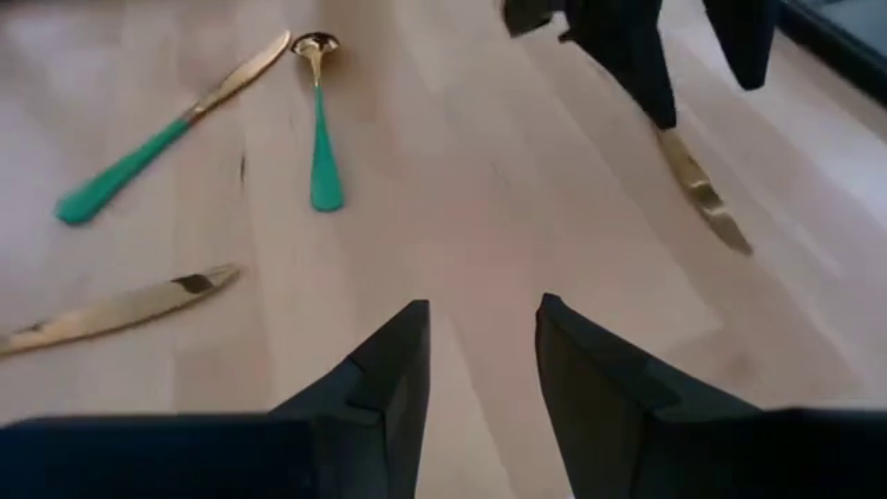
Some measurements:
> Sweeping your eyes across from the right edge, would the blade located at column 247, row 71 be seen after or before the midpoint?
after
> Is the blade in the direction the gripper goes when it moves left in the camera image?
yes
